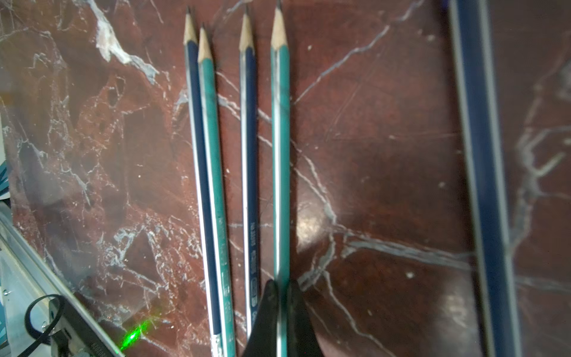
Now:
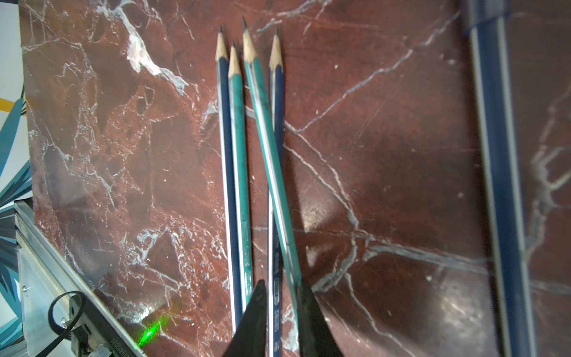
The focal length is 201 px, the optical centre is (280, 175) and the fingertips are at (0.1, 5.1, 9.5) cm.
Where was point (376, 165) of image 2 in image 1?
[353, 154]
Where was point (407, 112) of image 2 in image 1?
[385, 95]
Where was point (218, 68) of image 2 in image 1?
[186, 52]
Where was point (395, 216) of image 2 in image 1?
[373, 209]
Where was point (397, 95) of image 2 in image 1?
[374, 77]
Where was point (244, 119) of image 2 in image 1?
[217, 108]
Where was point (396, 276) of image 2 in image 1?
[376, 274]
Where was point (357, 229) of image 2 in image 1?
[335, 224]
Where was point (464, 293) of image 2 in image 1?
[447, 291]
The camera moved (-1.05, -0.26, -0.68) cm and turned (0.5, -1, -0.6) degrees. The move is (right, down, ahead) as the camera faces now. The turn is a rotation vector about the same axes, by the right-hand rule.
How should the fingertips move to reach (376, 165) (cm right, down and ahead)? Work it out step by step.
Same point in image 1: (353, 154)
Lens distortion: small
With the camera's turn undone = (353, 154) rotated by (-0.5, 1, 0.6) degrees = (357, 156)
Shift in x = 357 - 376 = -19 px
Pixels from centre = 357 - 280 = 77 px
Depth = (focal length · move right - pixels from centre · move ahead) / shift = (201 · (-1.05) - 77 · (-0.68)) / (-19) = (-211.05 - (-52.36)) / (-19) = -158.69 / (-19) = 8.4 cm
Right of the camera = (x - centre x) · depth / focal length = (376 - 280) · 8.4 / 201 = 4.0 cm
Down from the camera = (y - centre y) · depth / focal length = (165 - 175) · 8.4 / 201 = -0.4 cm
From the fingertips = (right, down, depth) - fingertips = (4.0, -0.4, 8.4) - (0.1, 5.1, 9.5) = (3.9, -5.5, -1.1) cm
Would closing now pinch that exact spot? no
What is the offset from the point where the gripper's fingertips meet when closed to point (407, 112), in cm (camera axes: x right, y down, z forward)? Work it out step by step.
Same point in image 1: (385, 95)
Lens distortion: small
With the camera's turn undone = (385, 95) rotated by (-0.5, 1, 0.6) degrees = (390, 97)
Shift in x = 390 - 407 = -17 px
Pixels from centre = 390 - 280 = 110 px
Depth = (focal length · move right - pixels from centre · move ahead) / shift = (201 · (-1.05) - 110 · (-0.68)) / (-17) = (-211.05 - (-74.8)) / (-17) = -136.25 / (-17) = 8.0 cm
Right of the camera ≈ 5.1 cm
Down from the camera ≈ -2.3 cm
From the fingertips = (right, down, depth) - fingertips = (5.1, -2.3, 8.0) - (0.1, 5.1, 9.5) = (5.0, -7.4, -1.5) cm
Would closing now pinch that exact spot? no
